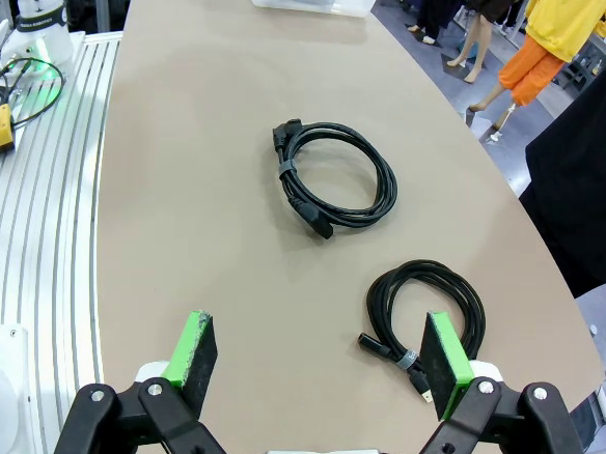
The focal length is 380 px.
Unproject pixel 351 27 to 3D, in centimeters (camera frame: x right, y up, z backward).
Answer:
(11.0, 45.8, -77.4)

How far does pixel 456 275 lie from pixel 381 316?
0.110 metres

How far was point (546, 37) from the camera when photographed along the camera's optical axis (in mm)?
1679

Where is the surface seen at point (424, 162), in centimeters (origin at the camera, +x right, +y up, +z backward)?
(18.2, 9.7, -53.7)

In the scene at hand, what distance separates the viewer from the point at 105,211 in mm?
376

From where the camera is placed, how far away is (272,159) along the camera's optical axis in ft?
1.545

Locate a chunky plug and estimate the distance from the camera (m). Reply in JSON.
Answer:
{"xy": [312, 218], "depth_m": 0.388}

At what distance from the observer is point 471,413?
0.261 ft

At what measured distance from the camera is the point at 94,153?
600 mm

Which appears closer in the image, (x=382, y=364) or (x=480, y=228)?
(x=382, y=364)

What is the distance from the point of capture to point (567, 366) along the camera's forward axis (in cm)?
38.0

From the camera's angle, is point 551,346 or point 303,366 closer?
point 303,366

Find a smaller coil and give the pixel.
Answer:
[429, 307]

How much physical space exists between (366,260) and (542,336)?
10.14 inches

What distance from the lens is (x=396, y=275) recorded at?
0.387 metres

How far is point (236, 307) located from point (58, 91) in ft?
2.264

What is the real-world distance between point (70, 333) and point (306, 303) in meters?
0.327

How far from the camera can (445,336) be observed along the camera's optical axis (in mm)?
113

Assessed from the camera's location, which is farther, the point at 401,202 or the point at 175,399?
the point at 401,202
